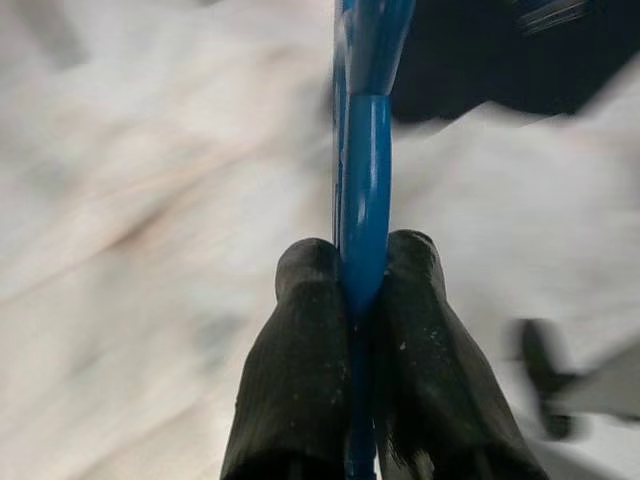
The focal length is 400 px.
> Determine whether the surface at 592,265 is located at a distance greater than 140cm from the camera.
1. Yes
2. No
2.
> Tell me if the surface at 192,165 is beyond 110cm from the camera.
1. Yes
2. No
2.
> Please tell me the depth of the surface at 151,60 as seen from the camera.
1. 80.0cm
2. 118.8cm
1.
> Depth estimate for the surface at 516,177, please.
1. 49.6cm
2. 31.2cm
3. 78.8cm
3.
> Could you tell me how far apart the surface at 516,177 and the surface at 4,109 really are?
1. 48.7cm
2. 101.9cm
2.
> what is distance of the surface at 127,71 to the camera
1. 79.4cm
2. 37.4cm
1.
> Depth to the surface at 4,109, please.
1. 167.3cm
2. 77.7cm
2.
